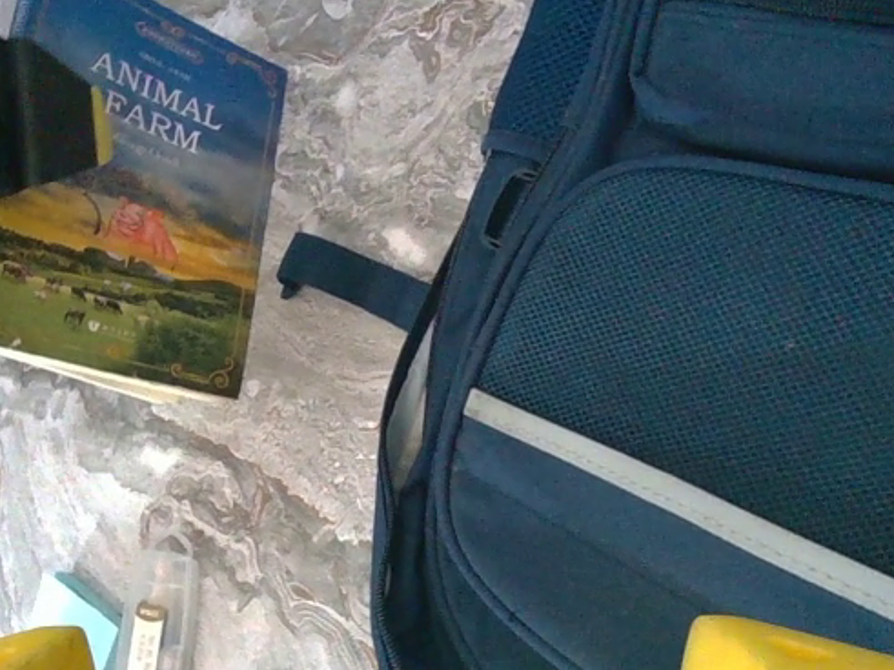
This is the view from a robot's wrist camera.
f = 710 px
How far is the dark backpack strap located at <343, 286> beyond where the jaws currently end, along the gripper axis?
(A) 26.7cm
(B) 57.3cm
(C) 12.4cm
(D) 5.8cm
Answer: (A)
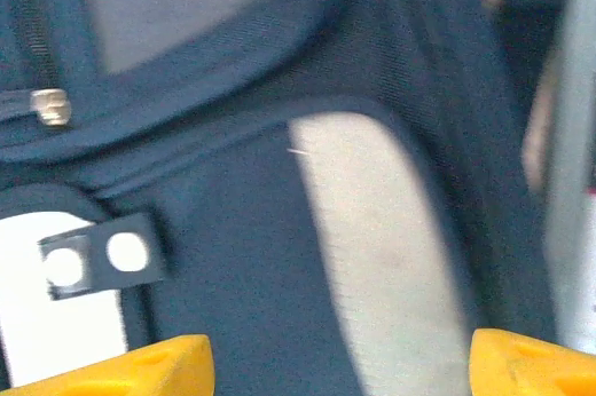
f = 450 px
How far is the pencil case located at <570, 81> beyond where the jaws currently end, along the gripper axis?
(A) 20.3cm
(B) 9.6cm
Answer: (B)
